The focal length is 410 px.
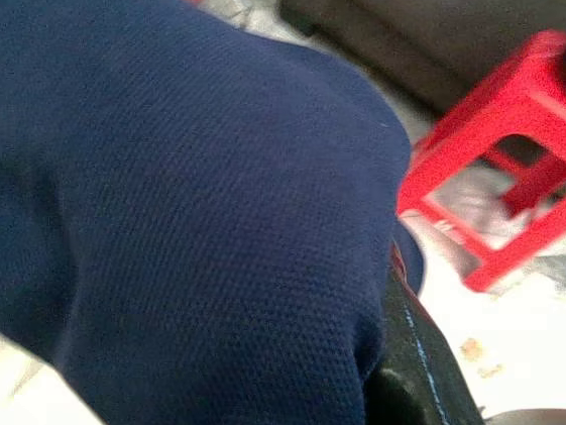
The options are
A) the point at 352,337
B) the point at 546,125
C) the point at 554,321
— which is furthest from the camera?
the point at 554,321

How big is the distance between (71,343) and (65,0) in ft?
0.197

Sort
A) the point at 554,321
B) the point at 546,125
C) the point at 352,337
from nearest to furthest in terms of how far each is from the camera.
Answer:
the point at 352,337 → the point at 546,125 → the point at 554,321

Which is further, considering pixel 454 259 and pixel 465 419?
pixel 454 259

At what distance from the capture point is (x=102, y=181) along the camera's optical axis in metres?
0.061

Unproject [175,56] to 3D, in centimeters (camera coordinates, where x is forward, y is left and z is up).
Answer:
(6.4, 1.7, 2.5)

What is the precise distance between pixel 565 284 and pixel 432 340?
113.3cm

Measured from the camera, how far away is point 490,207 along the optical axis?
1046mm

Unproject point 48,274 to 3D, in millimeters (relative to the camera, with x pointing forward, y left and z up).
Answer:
(71, 41, -11)

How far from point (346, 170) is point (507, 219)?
3.691 feet

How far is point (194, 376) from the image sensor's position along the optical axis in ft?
0.183

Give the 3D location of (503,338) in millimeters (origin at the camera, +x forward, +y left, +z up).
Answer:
(883, -481, -274)

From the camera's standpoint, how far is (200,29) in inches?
2.65

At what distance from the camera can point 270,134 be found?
0.202ft

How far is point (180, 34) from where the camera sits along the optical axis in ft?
0.216

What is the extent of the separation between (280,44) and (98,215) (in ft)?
0.155

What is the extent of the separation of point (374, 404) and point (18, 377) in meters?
0.735

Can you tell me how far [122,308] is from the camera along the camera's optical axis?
0.060m

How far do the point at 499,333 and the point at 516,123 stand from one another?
1.504 ft

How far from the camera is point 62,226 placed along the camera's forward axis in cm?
6.6

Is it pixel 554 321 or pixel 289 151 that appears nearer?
pixel 289 151

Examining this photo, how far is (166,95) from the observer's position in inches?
2.42
